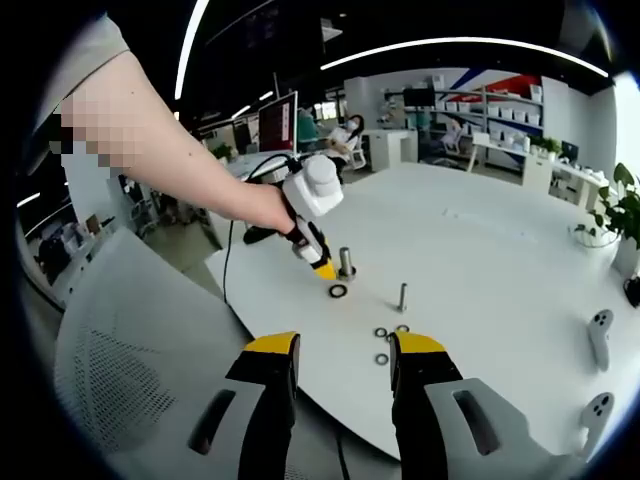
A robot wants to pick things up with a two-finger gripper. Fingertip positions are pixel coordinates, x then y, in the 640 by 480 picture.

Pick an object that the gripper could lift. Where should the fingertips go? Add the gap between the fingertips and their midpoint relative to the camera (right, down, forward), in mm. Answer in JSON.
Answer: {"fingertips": [[334, 264], [356, 260]], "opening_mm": 42, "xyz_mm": [19, 41, 393]}

